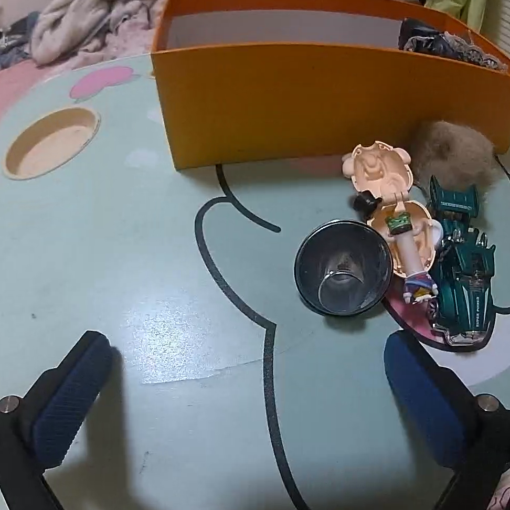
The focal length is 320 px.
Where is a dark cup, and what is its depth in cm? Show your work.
Position in the image: (343, 267)
Endpoints: (342, 220), (342, 317)
Size in the image = 317 - 220 = 97 px
Real size ≈ 3.5 cm
Distance from the camera = focal length × real size / size in the image = 320 × 3.5 / 97 = 11.5 cm
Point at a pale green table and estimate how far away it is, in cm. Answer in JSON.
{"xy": [91, 252], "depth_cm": 13.8}
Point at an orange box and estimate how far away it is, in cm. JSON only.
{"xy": [332, 115], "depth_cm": 14.6}
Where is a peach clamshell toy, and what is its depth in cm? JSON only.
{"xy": [385, 178], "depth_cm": 13.0}
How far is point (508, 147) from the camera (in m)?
0.178
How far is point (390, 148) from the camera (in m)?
0.135
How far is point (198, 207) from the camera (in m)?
0.151
